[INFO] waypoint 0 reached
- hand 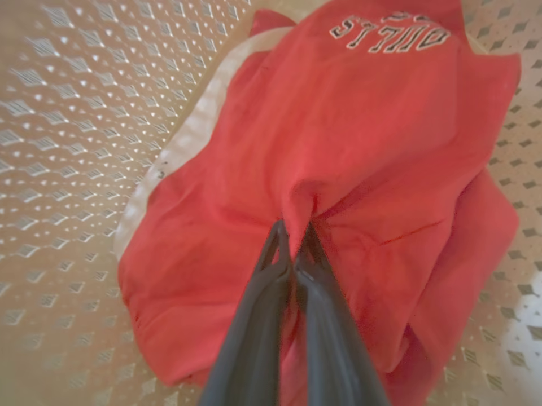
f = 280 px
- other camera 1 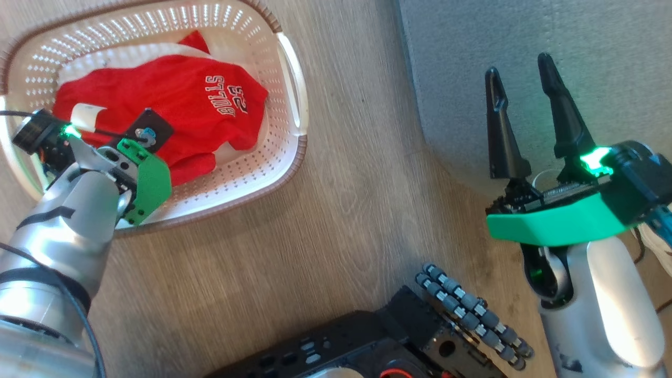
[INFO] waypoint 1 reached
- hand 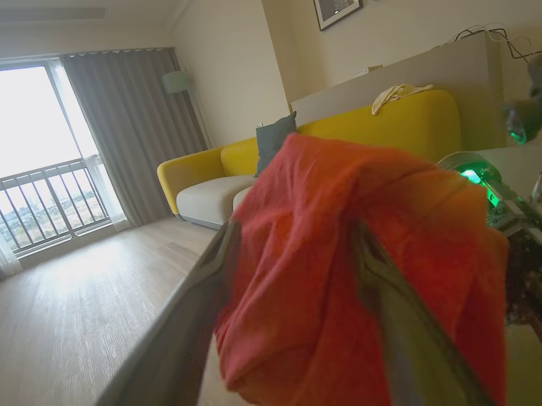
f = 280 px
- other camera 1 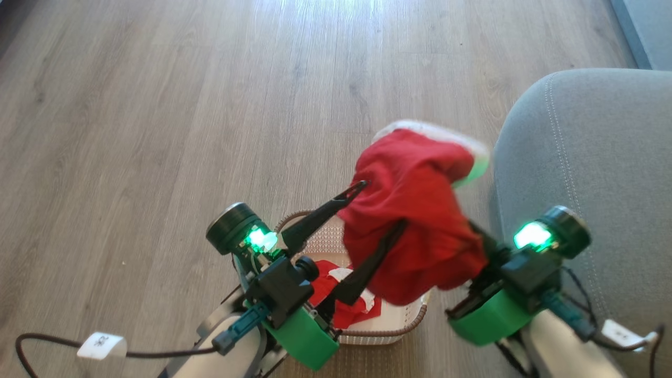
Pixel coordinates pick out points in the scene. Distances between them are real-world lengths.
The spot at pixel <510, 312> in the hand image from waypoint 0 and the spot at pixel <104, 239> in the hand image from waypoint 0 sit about 22.0 centimeters from each other.
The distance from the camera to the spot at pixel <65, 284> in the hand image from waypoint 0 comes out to 15.6 centimeters.
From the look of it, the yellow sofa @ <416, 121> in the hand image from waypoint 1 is 127.6 centimeters from the camera.
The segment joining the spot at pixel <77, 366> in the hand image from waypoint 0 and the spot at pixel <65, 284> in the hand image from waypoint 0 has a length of 4.2 centimeters.
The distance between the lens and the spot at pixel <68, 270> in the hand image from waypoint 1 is 243.7 centimeters.
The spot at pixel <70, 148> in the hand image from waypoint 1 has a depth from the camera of 313.9 centimeters.
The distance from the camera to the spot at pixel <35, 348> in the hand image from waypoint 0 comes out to 13.2 centimeters.
